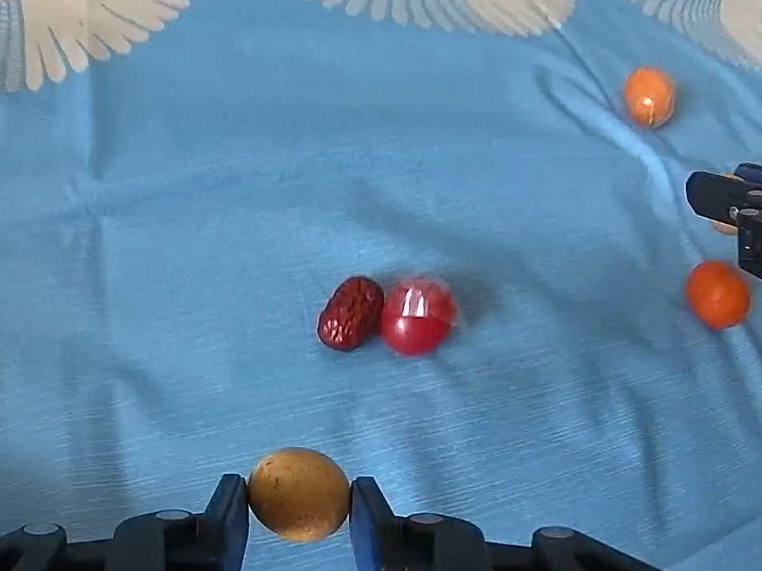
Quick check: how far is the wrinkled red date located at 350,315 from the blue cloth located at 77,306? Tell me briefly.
I get 4.6 inches.

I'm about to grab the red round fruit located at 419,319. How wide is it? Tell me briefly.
Probably around 1.2 inches.

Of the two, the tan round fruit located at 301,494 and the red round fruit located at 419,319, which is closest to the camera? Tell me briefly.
The tan round fruit is closer.

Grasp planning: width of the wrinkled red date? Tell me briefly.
Roughly 1.0 inches.

